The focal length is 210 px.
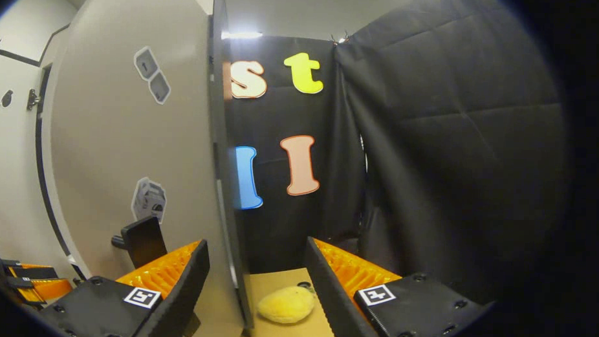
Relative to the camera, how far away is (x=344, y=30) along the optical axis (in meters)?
1.050

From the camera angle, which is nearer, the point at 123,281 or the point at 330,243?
the point at 123,281

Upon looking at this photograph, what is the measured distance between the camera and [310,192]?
940mm

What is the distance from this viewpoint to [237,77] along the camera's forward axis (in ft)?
2.621

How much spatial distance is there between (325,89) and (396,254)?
924 millimetres

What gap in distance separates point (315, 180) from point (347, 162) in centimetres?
18.5

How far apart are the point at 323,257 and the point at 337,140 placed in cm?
90.8

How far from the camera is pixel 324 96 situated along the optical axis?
976 millimetres

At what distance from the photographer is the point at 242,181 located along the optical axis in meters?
0.762

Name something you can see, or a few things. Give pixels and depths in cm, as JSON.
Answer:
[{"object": "yellow plush toy", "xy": [286, 304], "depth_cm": 46.6}]

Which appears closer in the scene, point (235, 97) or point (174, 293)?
point (174, 293)

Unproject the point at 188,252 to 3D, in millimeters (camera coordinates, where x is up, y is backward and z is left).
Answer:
(-66, -113, 70)

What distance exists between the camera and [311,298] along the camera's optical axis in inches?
19.67

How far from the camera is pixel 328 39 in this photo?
1.042m

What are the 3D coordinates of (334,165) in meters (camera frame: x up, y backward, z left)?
(0.012, -0.981, -0.167)

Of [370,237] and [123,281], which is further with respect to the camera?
[370,237]

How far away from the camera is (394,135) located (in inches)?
29.59

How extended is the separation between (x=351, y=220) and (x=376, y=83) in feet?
2.320
